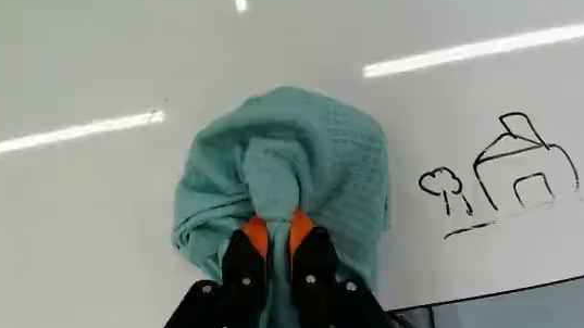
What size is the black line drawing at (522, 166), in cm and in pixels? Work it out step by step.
Actual span ≈ 7.4 cm
Endpoints: (499, 119), (541, 203)
Span in the image = √((541 − 499)² + (203 − 119)²) = 94 px
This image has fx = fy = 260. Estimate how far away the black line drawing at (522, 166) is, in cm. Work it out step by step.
Distance = focal length × actual span / span in the image = 260 × 7.4 / 94 = 20.5 cm
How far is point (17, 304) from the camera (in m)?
0.24
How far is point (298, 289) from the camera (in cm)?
11.6
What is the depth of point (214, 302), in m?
0.12
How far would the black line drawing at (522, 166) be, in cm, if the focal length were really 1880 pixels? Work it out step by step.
Distance = focal length × actual span / span in the image = 1880 × 7.4 / 94 = 148.0 cm
